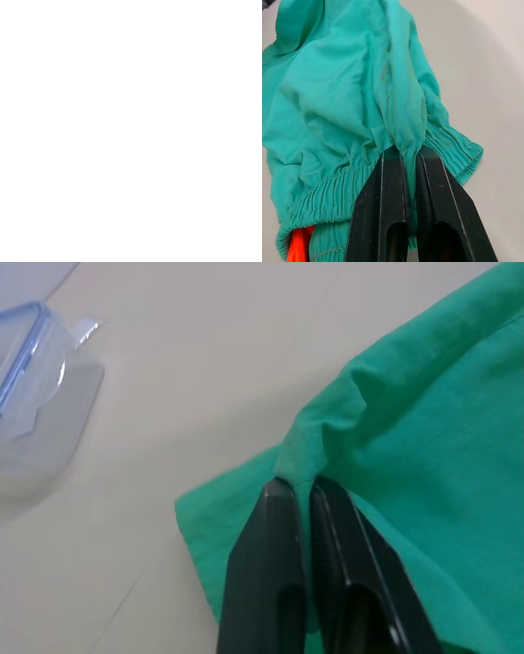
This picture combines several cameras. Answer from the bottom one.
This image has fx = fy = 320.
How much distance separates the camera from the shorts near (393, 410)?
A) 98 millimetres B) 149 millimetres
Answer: A
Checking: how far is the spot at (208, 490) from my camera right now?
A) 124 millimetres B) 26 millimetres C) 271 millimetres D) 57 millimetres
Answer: A
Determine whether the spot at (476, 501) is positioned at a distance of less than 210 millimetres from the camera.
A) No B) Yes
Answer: B
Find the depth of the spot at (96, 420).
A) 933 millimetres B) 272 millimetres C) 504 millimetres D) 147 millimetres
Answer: B
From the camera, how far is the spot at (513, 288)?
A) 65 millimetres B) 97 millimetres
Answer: B
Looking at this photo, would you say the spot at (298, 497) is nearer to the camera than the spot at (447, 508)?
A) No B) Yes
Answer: B
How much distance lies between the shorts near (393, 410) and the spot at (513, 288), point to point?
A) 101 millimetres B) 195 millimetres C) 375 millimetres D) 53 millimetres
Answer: D
